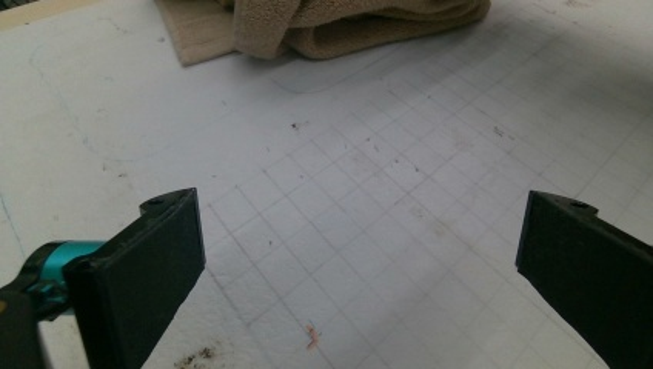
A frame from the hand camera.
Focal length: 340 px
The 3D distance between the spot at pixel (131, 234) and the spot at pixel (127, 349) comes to 0.9 inches.
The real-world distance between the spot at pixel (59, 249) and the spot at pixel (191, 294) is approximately 4.0 inches.
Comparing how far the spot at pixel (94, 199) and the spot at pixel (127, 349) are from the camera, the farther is the spot at pixel (94, 199).
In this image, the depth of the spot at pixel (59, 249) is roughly 2.9 inches.
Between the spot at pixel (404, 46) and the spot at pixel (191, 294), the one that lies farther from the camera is the spot at pixel (404, 46).
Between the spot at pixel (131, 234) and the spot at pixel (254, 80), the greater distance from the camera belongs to the spot at pixel (254, 80).
